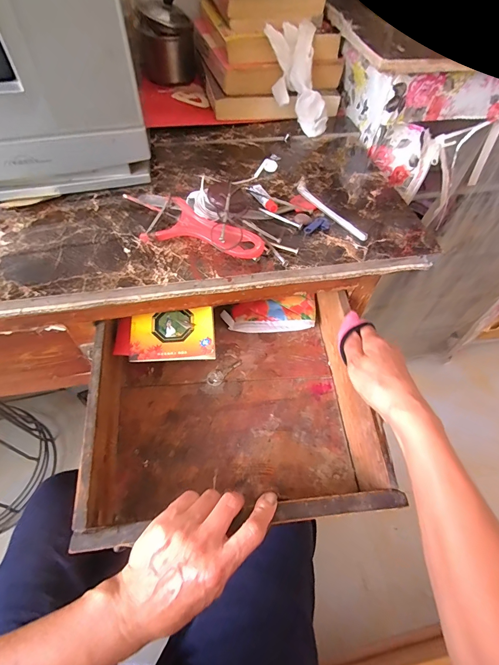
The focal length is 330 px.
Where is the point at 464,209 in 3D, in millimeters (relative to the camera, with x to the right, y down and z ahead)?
(391, -223, 605)

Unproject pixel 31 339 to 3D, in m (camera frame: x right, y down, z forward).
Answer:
(-0.260, 0.008, 0.396)

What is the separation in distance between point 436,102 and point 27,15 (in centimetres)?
46.2

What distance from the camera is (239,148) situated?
0.458 metres

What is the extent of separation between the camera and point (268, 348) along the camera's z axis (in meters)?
0.496

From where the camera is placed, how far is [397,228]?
1.211 ft

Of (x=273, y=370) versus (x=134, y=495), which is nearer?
(x=134, y=495)

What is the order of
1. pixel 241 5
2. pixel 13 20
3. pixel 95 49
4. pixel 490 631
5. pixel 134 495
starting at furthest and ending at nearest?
1. pixel 241 5
2. pixel 134 495
3. pixel 95 49
4. pixel 13 20
5. pixel 490 631

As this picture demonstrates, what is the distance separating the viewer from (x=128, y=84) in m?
0.317

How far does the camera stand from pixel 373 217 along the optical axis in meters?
0.382

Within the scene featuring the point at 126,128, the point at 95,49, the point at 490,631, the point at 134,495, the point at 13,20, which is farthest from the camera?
the point at 134,495

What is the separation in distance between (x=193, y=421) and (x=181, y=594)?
201 mm

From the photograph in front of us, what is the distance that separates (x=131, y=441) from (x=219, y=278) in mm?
250

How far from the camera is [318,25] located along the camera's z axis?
47.6 centimetres

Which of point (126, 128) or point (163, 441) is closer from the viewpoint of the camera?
point (126, 128)

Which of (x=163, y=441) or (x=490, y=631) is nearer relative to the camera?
(x=490, y=631)

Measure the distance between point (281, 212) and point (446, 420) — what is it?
105.0cm

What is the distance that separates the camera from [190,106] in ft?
1.734

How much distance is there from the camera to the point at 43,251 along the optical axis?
1.082ft

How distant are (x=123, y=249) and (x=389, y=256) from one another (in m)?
0.272

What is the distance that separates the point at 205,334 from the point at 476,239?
24.48 inches

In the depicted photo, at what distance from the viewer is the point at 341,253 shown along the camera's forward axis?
344 millimetres

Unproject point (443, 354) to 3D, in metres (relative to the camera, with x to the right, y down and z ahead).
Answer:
(0.647, 0.075, 1.107)
